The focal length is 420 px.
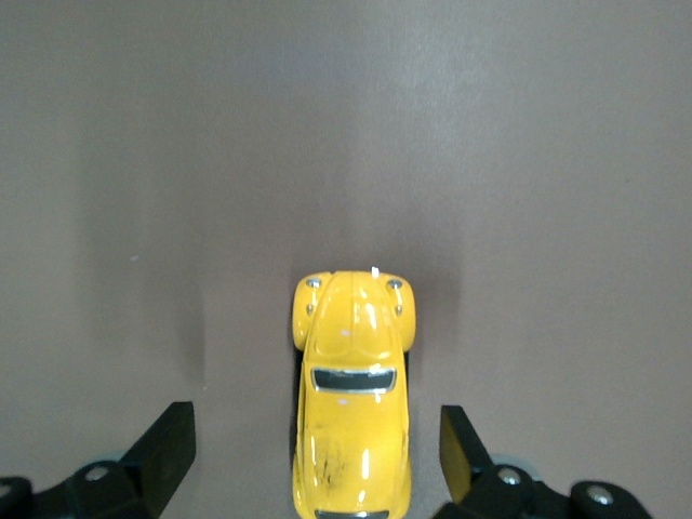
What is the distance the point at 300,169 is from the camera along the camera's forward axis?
17.8 centimetres

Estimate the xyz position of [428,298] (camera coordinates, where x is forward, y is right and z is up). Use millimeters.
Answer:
(179, 34, -16)

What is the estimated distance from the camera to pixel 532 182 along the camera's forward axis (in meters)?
0.180

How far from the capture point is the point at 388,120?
178 millimetres

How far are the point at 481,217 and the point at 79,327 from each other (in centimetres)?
17.8

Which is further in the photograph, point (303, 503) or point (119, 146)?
point (119, 146)

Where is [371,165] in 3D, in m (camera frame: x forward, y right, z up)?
(0.178, 0.010, 0.041)

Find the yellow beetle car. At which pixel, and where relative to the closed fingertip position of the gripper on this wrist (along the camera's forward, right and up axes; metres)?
(353, 406), offset (-0.025, 0.012, 0.012)

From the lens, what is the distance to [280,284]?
0.178m

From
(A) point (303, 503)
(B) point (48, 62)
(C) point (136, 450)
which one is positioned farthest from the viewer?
(B) point (48, 62)

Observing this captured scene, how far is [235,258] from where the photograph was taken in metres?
0.178

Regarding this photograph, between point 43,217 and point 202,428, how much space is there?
0.368ft

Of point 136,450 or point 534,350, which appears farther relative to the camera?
point 534,350

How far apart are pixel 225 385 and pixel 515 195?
148 millimetres

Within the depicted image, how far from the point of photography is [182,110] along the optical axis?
0.579 ft

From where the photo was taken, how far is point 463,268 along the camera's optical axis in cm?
17.9

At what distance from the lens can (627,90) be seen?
18.0 centimetres

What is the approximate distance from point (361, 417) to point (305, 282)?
52 mm
